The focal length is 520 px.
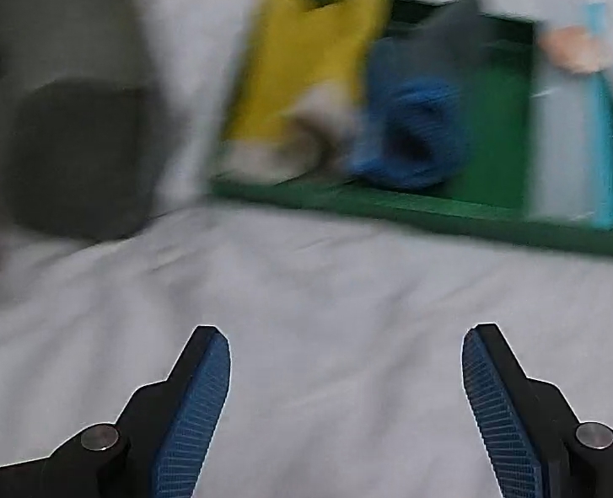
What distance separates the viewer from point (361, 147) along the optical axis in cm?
33.2

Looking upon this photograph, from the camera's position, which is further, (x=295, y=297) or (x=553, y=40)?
(x=553, y=40)

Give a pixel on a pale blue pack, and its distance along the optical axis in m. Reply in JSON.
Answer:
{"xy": [577, 141], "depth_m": 0.354}

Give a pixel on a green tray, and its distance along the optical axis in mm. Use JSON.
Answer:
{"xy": [422, 207], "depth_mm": 316}

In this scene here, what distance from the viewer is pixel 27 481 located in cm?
7.5

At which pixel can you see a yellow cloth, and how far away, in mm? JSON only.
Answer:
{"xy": [303, 56], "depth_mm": 367}

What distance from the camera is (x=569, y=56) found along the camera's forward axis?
0.368 m

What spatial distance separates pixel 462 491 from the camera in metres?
0.247

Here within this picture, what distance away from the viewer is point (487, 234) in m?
0.321

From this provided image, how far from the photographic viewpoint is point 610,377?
0.274m

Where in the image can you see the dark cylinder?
[51, 6]

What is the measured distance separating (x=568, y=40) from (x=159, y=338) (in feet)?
1.294

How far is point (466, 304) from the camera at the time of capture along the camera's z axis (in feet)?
0.996

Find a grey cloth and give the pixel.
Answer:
(460, 22)

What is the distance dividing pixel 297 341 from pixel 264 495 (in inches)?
3.37

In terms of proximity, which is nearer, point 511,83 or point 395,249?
point 395,249

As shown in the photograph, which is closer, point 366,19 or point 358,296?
point 358,296

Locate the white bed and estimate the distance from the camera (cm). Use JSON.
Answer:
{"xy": [422, 469], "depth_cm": 25.4}

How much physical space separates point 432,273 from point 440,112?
99 millimetres

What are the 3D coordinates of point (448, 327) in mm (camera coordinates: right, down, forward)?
(82, 46, 296)

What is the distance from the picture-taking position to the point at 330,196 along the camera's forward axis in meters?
0.321

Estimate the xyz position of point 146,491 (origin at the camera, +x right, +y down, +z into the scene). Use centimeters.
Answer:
(-2.5, 3.9, 7.4)

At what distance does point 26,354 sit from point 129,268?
0.272 ft
